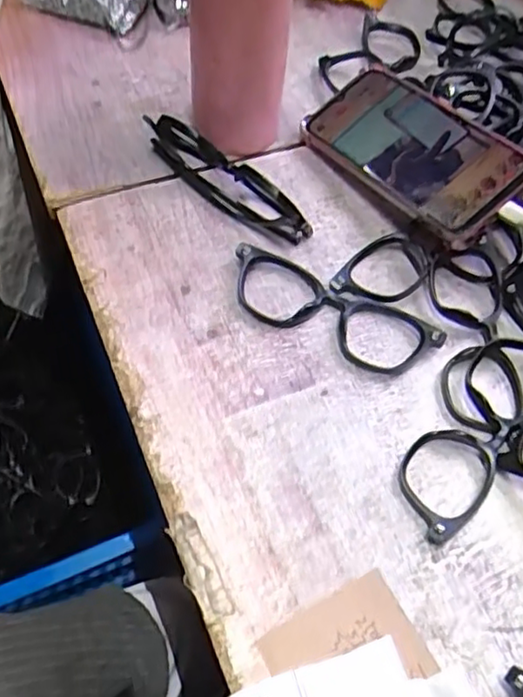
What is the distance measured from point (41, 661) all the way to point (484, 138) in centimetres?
48.2

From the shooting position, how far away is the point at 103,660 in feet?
1.725

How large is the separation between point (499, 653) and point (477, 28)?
0.530 m

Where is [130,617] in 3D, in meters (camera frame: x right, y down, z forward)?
(-0.114, 0.235, 0.577)

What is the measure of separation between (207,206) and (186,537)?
0.231m

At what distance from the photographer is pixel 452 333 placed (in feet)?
1.387

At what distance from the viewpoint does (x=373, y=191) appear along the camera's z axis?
476mm

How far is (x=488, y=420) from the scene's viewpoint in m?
0.384

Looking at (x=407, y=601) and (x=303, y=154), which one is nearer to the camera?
(x=407, y=601)

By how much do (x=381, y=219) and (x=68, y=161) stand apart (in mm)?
226

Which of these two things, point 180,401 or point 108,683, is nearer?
point 180,401

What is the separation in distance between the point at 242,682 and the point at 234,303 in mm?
217

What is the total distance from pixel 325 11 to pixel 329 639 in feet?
1.750

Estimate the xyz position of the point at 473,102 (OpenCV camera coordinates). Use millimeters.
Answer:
(167, -194, 528)

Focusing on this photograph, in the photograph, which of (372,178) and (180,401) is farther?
(372,178)

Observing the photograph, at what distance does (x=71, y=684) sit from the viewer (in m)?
0.492

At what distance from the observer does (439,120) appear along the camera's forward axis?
454mm

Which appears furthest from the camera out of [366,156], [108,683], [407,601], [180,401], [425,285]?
[108,683]

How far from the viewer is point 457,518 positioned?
0.355 meters

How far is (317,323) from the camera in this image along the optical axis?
1.376ft

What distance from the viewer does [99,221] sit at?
0.454 metres

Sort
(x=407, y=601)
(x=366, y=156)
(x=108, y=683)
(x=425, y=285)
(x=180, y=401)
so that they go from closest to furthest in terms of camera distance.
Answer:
(x=407, y=601) < (x=180, y=401) < (x=425, y=285) < (x=366, y=156) < (x=108, y=683)

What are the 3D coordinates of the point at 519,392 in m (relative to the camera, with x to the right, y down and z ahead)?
(0.157, 0.026, 0.403)
